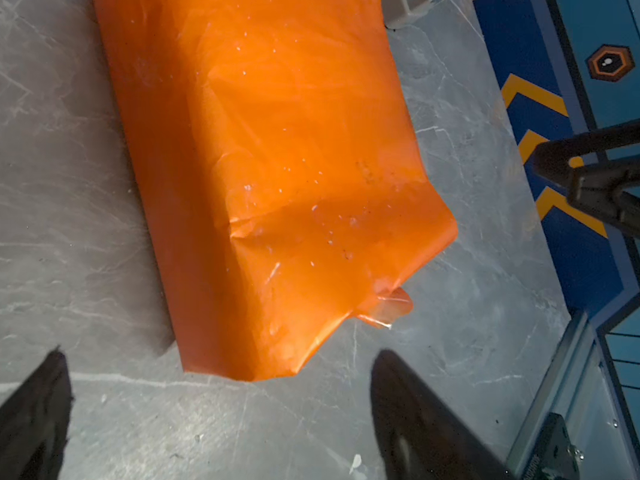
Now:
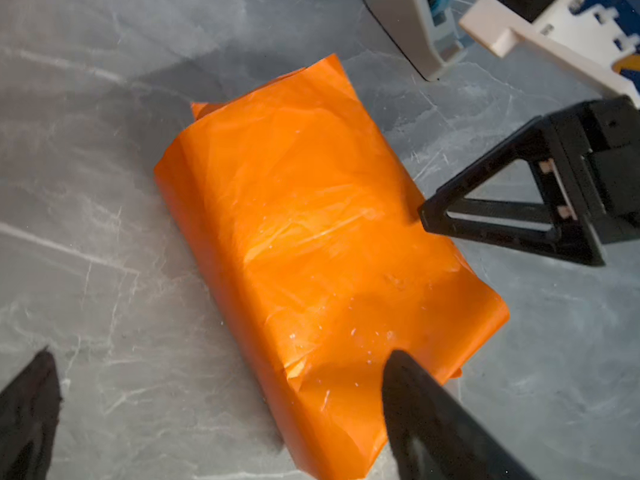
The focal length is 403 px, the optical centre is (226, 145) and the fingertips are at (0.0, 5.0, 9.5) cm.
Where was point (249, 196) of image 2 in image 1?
out of view
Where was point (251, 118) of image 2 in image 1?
out of view
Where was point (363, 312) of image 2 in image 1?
[328, 190]
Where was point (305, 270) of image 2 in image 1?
[276, 118]
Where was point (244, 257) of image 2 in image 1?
[209, 71]
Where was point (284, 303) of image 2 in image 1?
[246, 145]
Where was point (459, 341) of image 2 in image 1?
[415, 248]
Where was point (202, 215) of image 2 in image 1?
[159, 3]
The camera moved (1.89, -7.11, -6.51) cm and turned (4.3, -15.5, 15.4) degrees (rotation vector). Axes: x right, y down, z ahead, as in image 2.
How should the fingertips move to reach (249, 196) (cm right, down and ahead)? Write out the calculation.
Same point in image 1: out of view, so can't triangulate
Depth ≈ 23.0 cm
Right of the camera ≈ 1.3 cm
Down from the camera ≈ 2.7 cm
From the fingertips = (right, down, depth) − fingertips = (1.3, 2.7, 23.0) − (0.0, 5.0, 9.5) = (1.3, -2.3, 13.5) cm
If I closed now, would that point be between the fingertips? no
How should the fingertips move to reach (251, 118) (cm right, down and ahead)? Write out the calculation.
Same point in image 1: out of view, so can't triangulate
Depth ≈ 24.4 cm
Right of the camera ≈ 1.6 cm
Down from the camera ≈ -1.5 cm
From the fingertips = (right, down, depth) − fingertips = (1.6, -1.5, 24.4) − (0.0, 5.0, 9.5) = (1.6, -6.5, 14.9) cm
If I closed now, would that point be between the fingertips? no
